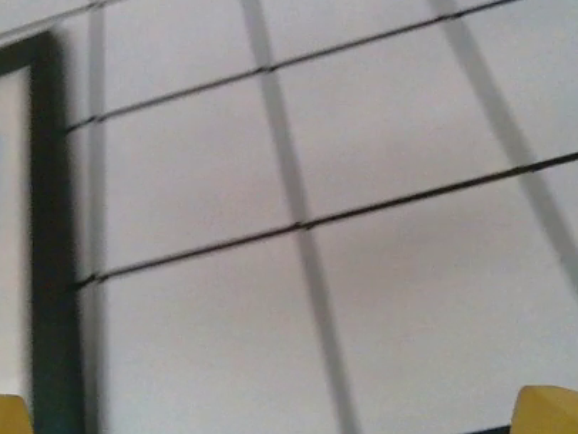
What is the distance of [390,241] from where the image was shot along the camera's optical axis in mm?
243

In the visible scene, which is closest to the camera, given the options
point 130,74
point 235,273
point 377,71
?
point 235,273

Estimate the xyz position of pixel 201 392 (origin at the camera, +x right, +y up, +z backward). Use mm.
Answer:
(-35, -71, -225)

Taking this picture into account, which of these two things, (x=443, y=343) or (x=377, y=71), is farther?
(x=377, y=71)

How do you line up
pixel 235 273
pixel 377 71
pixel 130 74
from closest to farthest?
1. pixel 235 273
2. pixel 377 71
3. pixel 130 74

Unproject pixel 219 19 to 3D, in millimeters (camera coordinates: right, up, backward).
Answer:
(-41, 118, -331)

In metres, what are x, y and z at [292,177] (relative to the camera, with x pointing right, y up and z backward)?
(0.001, 0.019, -0.268)

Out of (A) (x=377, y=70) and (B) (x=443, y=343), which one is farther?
(A) (x=377, y=70)

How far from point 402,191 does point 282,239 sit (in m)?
0.057

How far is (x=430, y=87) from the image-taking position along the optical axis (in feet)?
0.913

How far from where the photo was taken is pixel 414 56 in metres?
0.290

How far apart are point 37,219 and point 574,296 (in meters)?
0.248

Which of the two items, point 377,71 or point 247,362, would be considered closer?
point 247,362

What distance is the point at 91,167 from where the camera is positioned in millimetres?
294

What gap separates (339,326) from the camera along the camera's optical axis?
229mm

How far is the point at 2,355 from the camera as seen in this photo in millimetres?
249

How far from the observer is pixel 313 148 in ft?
0.897

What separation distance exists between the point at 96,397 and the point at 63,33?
239 millimetres

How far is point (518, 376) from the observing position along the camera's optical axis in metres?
0.208

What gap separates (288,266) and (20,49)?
240 millimetres

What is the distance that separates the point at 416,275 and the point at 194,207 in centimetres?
10.8

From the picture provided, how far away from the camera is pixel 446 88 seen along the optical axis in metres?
0.276

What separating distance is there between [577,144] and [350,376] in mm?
140
